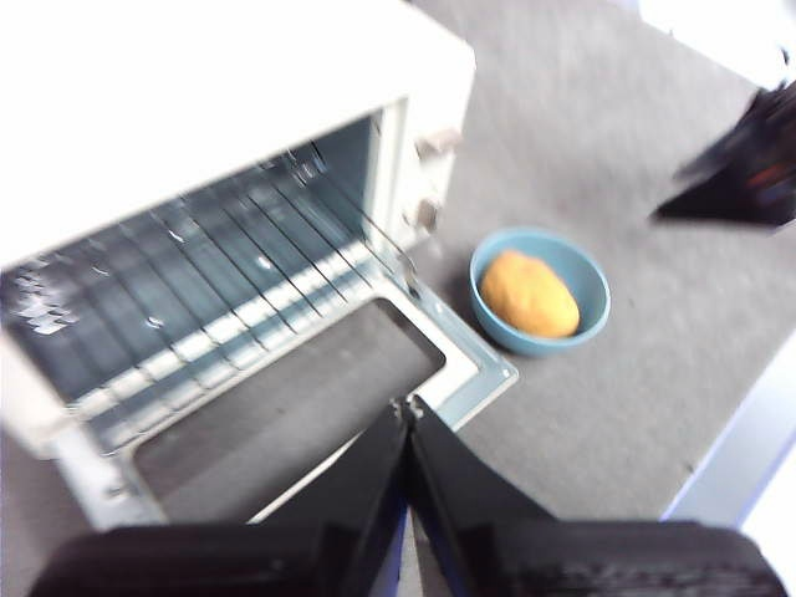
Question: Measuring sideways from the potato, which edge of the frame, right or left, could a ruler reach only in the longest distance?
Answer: left

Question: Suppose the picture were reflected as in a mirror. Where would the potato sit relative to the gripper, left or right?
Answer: left

